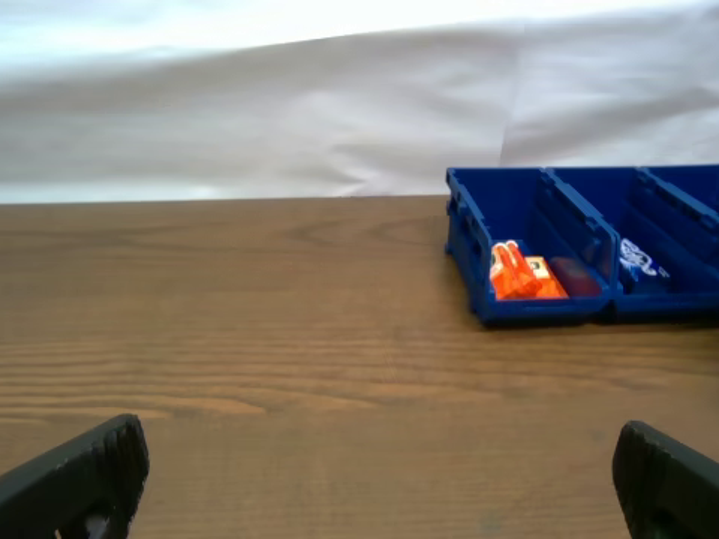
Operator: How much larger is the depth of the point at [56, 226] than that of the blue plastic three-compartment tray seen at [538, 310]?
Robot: ~177 mm.
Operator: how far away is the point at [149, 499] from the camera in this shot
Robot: ~268 mm.
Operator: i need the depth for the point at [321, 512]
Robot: ~260 mm.
